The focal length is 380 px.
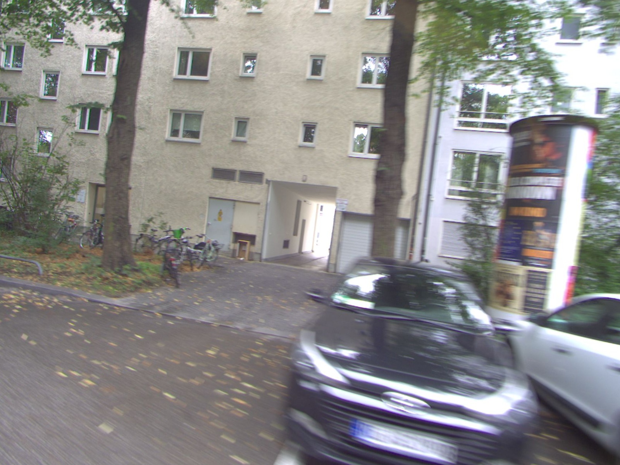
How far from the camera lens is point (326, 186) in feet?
53.4

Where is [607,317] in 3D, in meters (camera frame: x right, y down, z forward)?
(2.76, 0.76, 3.57)

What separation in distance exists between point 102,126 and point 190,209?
6.10 metres

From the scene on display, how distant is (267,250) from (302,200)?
20.5ft

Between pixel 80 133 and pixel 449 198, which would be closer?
pixel 449 198

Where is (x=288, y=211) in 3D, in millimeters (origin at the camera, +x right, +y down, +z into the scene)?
(-1104, -1033, 19975)

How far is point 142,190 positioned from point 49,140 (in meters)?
7.41

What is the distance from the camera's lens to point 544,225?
685cm

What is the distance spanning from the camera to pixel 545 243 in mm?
6837

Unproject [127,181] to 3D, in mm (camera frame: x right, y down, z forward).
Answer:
(-4159, -1125, 8675)

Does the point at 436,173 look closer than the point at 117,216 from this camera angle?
No

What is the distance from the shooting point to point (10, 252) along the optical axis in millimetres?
9715

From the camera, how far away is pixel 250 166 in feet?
55.3

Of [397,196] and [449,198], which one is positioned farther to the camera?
[449,198]

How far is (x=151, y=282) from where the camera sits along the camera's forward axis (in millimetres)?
8576

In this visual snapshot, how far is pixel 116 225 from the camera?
847 cm

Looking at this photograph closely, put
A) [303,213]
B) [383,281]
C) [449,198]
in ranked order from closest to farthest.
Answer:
[383,281]
[449,198]
[303,213]

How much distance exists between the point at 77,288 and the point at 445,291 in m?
6.67

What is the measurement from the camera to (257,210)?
16.8m

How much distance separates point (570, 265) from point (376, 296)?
444cm

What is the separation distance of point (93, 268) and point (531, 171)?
9.07m

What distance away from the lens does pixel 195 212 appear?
17333 millimetres

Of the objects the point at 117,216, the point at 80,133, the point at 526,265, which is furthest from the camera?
the point at 80,133
